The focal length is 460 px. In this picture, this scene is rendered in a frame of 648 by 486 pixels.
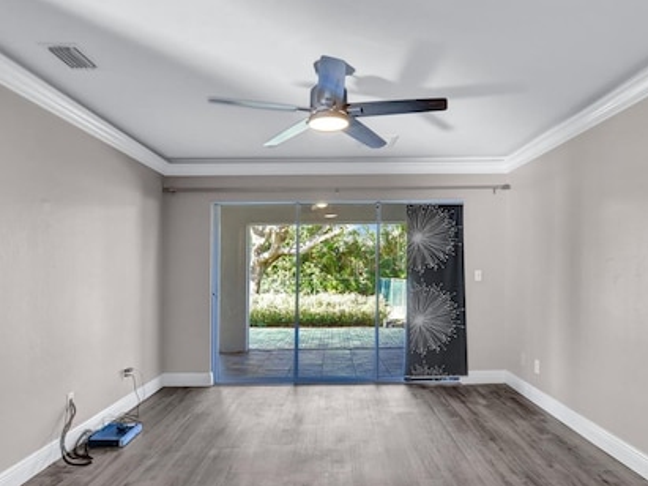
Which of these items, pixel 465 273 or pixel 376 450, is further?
pixel 465 273

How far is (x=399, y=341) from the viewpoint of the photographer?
563cm

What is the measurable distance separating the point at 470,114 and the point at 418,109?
118 cm

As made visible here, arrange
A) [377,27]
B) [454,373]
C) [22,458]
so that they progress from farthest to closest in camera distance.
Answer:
[454,373] → [22,458] → [377,27]

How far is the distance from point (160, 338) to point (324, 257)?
83.9 inches

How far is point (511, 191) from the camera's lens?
16.7 feet

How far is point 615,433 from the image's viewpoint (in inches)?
121

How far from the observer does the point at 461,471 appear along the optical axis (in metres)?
2.88

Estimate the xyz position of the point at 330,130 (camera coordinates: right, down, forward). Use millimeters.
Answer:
(45, -674, 2859)

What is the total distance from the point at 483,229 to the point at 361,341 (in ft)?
7.93

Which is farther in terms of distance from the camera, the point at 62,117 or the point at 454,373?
the point at 454,373

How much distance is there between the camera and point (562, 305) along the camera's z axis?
3.89 meters

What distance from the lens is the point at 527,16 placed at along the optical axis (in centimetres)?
229

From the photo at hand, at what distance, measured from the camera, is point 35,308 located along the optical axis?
3047 millimetres

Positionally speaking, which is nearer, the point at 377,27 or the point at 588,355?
the point at 377,27

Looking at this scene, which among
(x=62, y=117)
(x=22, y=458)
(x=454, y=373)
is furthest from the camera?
(x=454, y=373)

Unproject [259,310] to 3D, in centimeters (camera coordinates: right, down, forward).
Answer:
(-91, 97, 657)

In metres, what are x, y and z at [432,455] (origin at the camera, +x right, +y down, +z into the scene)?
(0.77, 1.50, 3.14)

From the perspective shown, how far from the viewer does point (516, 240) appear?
4.91 meters

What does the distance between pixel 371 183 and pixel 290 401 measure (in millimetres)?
2498

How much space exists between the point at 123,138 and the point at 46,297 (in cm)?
168

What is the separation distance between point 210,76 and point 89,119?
1271 mm

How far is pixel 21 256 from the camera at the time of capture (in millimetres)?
2933
